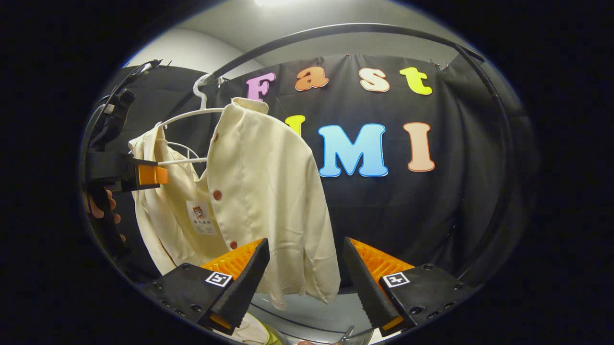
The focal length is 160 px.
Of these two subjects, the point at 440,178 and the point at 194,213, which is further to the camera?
the point at 440,178

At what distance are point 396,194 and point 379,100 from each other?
1.984 ft

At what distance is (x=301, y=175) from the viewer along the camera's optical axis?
271 mm

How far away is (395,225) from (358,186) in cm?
35.0

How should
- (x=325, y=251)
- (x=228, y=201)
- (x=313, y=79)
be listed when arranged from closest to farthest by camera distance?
(x=228, y=201) → (x=325, y=251) → (x=313, y=79)

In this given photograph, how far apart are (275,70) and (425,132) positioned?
1110mm

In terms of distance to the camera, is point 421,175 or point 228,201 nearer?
point 228,201

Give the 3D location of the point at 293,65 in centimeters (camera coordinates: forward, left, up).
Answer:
(82.4, 10.2, 89.9)

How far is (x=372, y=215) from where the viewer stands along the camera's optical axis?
29.63 inches

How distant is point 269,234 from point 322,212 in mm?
118

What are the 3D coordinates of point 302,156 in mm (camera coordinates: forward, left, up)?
(273, 9, 41)

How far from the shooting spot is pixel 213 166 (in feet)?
0.641

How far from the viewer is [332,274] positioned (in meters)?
0.326

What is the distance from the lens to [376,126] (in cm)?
71.1

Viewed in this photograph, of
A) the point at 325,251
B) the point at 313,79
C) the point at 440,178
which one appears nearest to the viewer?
the point at 325,251

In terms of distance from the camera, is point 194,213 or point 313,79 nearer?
point 194,213

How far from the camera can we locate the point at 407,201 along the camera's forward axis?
700 mm

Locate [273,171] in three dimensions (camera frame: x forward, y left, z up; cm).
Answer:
(25.3, 5.8, 1.0)

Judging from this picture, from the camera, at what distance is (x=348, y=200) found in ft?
2.541

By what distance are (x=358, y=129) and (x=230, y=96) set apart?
100.2 centimetres

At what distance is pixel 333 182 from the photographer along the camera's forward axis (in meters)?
0.787

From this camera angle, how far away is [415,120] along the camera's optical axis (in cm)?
65.4

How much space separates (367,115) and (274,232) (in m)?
0.779
